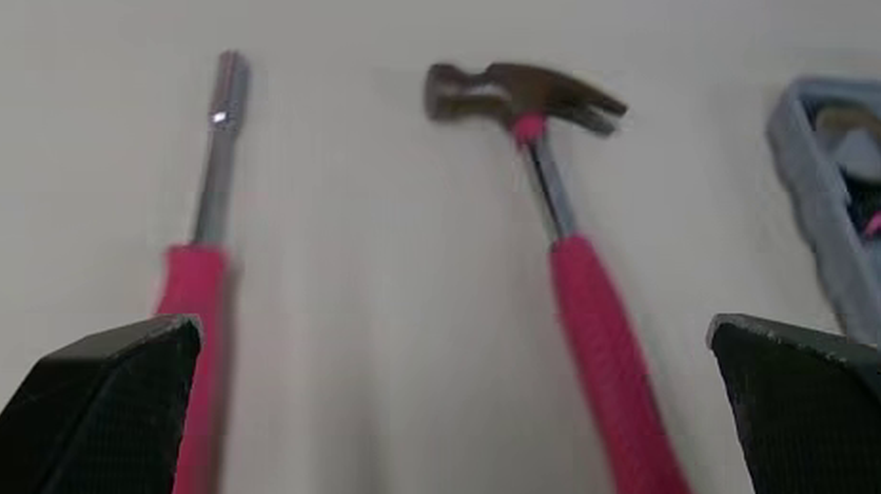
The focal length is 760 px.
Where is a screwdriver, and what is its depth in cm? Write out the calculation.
Location: (193, 291)
Edge pixels: (159, 303), (223, 308)
Apparent size = √((223 − 159)² + (308 − 303)²) = 64 px
Physical size ≈ 1.8 cm
Distance = focal length × physical size / apparent size = 760 × 1.8 / 64 = 21.4 cm
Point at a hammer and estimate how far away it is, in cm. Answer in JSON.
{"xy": [510, 94], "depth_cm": 27.7}
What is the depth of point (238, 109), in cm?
26.4
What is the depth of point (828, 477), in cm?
7.6
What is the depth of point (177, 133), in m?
0.255
